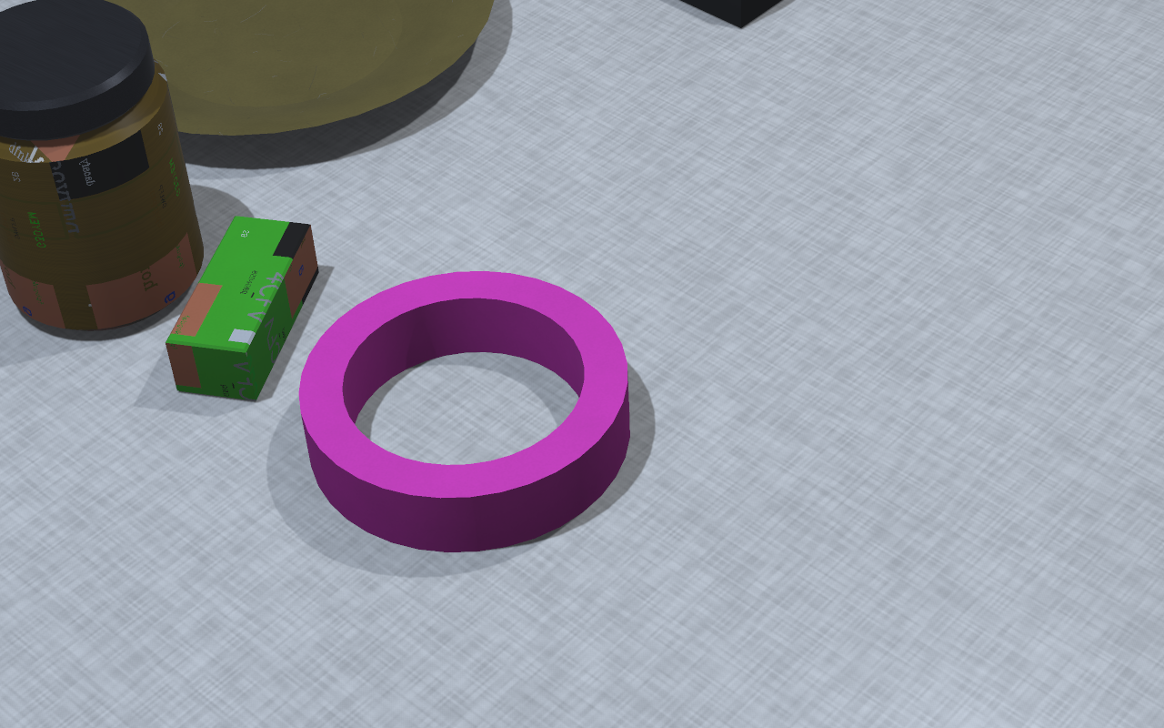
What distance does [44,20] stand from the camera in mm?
681

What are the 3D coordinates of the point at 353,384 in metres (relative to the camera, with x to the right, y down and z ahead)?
(-0.073, 0.007, 0.668)

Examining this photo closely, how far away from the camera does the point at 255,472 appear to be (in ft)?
2.167

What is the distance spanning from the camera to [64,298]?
0.697 m

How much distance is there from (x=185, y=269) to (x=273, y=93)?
117mm

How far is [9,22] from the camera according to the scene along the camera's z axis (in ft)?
2.233

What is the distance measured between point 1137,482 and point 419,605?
8.75 inches

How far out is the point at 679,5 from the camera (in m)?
0.844

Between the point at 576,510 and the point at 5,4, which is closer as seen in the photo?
the point at 576,510

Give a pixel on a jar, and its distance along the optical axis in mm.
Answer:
(90, 169), 663 mm

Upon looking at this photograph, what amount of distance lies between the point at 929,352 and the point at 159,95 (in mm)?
266

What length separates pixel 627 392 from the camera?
0.650 m

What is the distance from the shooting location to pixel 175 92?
2.644ft

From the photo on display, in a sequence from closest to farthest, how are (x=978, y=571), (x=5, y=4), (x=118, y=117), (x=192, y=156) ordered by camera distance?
(x=978, y=571) → (x=118, y=117) → (x=192, y=156) → (x=5, y=4)

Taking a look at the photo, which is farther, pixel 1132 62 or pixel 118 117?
pixel 1132 62

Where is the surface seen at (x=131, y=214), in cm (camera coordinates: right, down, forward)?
(-14.7, -4.9, 68.2)

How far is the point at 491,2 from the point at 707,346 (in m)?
0.199

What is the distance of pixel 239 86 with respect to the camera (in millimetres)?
809
